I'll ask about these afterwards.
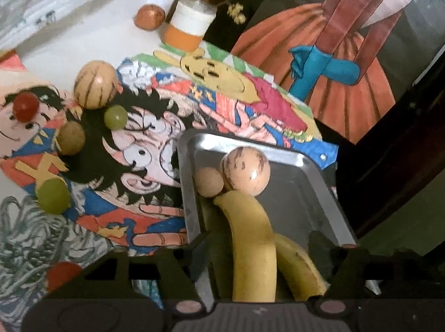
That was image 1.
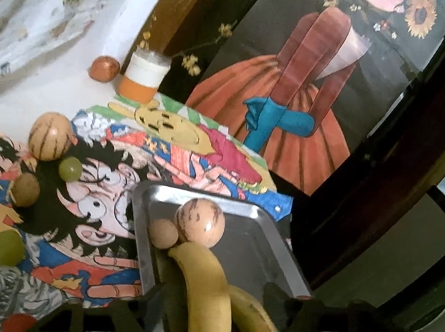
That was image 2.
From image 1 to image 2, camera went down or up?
up
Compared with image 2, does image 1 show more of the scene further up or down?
down
